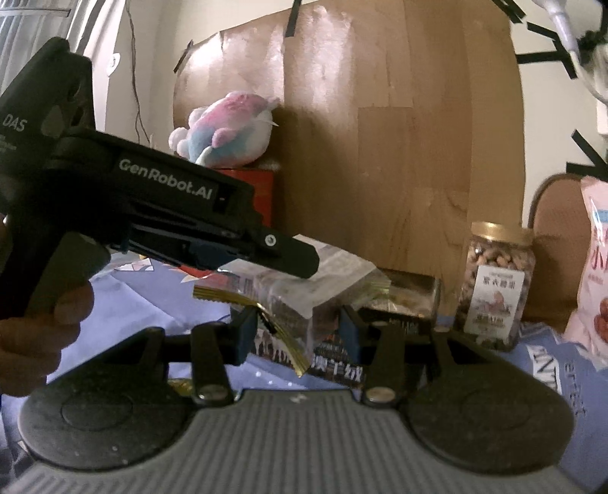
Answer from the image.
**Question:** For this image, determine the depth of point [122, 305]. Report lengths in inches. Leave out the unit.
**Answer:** 13.7

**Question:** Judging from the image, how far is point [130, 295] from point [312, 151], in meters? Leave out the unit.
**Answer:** 0.378

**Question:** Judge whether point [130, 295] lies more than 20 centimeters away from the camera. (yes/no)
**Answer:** yes

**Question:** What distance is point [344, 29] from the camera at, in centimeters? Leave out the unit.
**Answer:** 37.0

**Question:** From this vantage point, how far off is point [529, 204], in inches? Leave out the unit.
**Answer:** 11.6

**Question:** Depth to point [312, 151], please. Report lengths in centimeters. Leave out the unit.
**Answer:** 46.0

